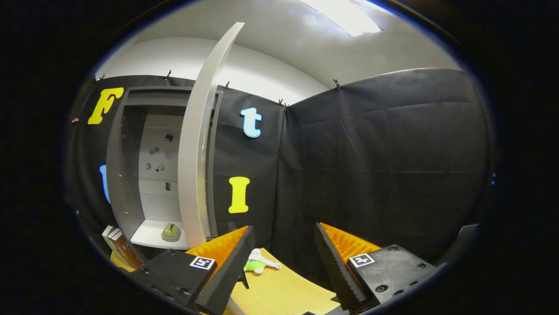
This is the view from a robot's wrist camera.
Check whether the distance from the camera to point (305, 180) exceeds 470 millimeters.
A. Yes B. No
A. Yes
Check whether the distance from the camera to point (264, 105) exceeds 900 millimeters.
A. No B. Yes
B. Yes
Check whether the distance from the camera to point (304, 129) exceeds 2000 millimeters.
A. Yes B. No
B. No
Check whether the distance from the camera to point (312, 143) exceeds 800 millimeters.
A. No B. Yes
B. Yes
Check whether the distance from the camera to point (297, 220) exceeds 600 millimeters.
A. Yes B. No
A. Yes
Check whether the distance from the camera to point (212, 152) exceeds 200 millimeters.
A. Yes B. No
A. Yes
